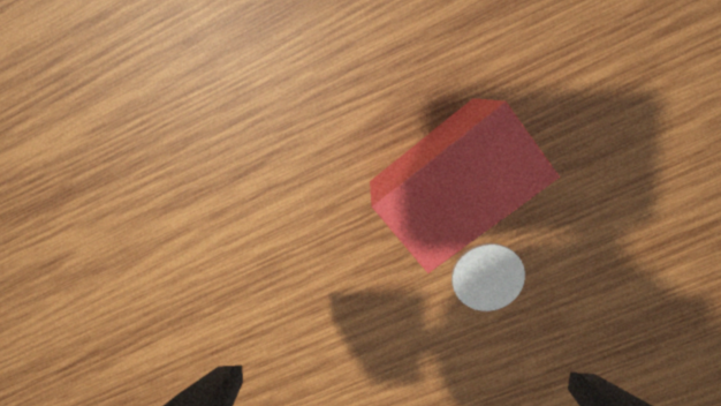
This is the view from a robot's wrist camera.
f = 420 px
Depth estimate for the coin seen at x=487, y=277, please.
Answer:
145 millimeters or so.
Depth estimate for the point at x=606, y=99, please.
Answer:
131 millimeters or so.
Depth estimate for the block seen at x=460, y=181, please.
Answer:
106 millimeters or so.
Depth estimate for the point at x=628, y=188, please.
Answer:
138 millimeters or so.
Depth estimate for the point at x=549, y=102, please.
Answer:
131 millimeters or so.
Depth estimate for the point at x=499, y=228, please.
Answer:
142 millimeters or so.
